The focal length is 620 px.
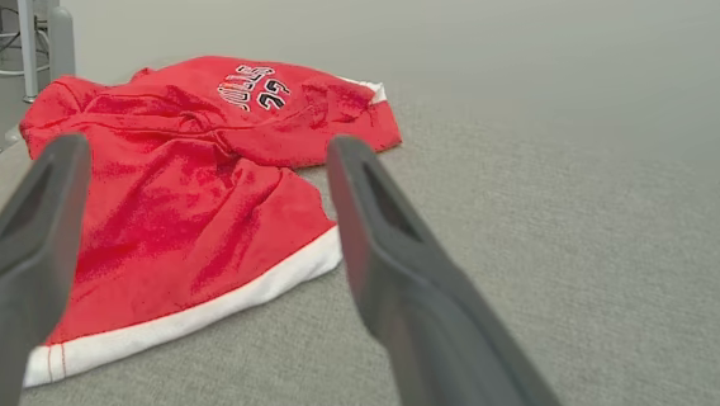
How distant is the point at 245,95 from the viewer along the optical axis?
419 millimetres

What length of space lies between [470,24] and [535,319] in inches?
22.22

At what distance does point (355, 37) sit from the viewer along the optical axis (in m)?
0.843

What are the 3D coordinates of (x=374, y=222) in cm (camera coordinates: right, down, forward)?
(0.2, 0.3, 8.8)

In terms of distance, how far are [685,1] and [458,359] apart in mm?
787

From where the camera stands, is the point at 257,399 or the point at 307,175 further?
the point at 307,175

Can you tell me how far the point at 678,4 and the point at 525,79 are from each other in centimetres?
17.9

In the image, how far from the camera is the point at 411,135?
1.480 ft

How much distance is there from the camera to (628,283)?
1.127 ft

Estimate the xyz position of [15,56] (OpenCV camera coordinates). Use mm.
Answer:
(-838, -351, 1360)

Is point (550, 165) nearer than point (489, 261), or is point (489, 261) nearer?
point (489, 261)

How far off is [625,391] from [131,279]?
212 millimetres

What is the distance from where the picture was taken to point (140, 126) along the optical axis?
1.081 feet

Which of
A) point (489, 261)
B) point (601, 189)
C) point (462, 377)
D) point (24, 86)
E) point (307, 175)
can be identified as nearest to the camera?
point (462, 377)

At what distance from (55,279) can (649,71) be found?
0.819 metres

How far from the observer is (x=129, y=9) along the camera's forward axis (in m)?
0.905

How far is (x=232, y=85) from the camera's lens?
0.428 m

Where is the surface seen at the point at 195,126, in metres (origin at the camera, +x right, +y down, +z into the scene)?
(-0.093, -0.043, 0.342)

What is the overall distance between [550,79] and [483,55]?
84mm

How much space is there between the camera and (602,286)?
340 mm

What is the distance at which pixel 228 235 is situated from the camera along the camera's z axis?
29.6 centimetres

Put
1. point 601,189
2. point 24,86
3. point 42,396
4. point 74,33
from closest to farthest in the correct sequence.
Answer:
point 42,396 < point 601,189 < point 74,33 < point 24,86

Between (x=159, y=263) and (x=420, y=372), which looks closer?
(x=420, y=372)
